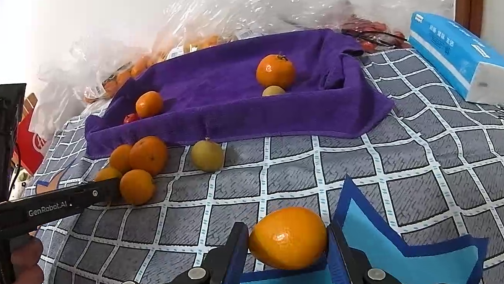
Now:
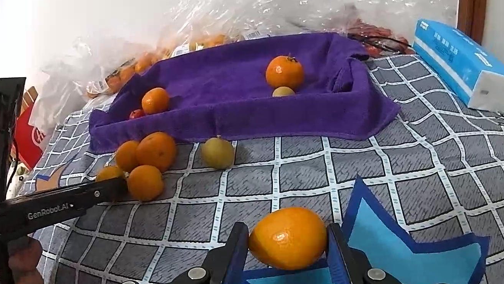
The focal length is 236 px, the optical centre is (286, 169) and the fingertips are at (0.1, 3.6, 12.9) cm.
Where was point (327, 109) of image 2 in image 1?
[320, 107]
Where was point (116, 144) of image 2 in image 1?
[110, 149]
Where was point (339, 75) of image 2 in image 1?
[330, 72]
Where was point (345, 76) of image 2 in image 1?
[336, 72]
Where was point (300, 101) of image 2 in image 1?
[291, 100]
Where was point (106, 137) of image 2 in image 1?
[101, 142]
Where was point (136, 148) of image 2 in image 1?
[129, 152]
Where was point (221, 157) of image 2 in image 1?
[210, 159]
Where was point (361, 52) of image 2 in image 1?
[355, 47]
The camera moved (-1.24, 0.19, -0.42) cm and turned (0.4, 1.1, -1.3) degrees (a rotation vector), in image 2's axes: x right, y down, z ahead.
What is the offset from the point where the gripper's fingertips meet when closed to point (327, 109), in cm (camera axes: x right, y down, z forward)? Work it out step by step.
Same point in image 1: (320, 107)
Lens distortion: too large to triangulate
Depth by eye ≈ 19.6 cm
Right of the camera ≈ 3.5 cm
Down from the camera ≈ -5.2 cm
Offset = (right, down, depth) - fingertips = (3.5, -5.2, 19.6) - (0.1, 3.6, 12.9) = (3.4, -8.8, 6.7) cm
Between the fingers? no
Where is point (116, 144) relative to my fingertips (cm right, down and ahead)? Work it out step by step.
Same point in image 1: (110, 149)
Lens distortion: too large to triangulate
Depth by eye ≈ 23.9 cm
Right of the camera ≈ -21.4 cm
Down from the camera ≈ -3.1 cm
Offset = (right, down, depth) - fingertips = (-21.4, -3.1, 23.9) - (0.1, 3.6, 12.9) = (-21.5, -6.7, 11.0) cm
Between the fingers? no
